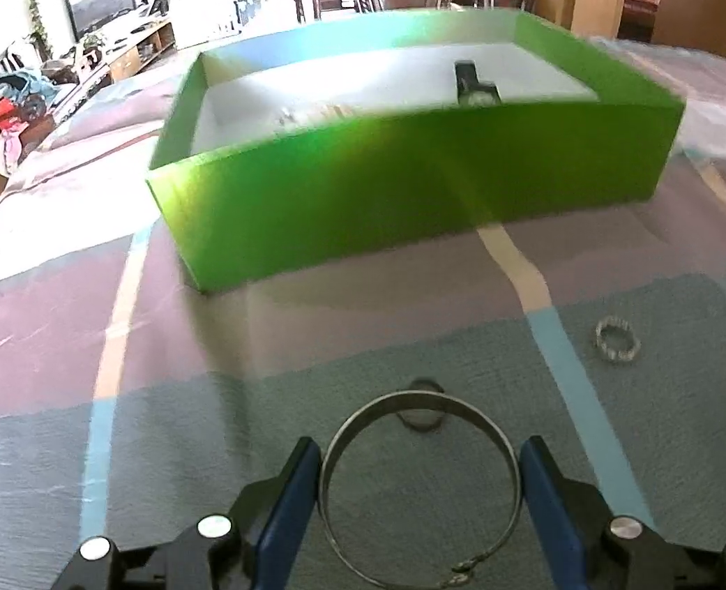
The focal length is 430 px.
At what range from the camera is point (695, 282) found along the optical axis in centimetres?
18.1

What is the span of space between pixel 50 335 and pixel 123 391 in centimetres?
8.3

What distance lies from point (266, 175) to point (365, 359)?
0.277ft

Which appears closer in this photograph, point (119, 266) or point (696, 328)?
point (696, 328)

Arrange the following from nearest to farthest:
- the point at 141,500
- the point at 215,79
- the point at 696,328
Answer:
the point at 141,500
the point at 696,328
the point at 215,79

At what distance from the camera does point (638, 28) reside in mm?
2598

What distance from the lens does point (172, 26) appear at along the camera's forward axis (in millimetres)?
3743

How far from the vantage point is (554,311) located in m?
0.178

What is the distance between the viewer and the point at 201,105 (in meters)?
0.280

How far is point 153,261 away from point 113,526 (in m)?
0.148

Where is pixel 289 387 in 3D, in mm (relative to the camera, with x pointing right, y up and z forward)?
(-30, -36, 167)

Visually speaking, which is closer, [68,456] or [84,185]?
[68,456]

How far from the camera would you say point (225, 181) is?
162mm

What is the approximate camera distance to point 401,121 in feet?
0.530

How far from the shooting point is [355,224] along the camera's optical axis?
19.7 centimetres

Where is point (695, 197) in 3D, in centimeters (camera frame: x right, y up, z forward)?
(23.0, 7.6, 23.1)

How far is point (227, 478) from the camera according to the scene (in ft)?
0.470

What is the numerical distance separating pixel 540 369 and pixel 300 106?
277 millimetres

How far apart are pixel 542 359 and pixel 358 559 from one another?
4.18 inches

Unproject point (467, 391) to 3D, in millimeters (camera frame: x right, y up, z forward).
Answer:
(40, -37, 157)

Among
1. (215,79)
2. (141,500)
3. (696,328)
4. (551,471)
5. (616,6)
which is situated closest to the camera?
(551,471)

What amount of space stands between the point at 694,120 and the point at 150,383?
500 mm

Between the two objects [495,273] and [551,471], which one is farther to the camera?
[495,273]
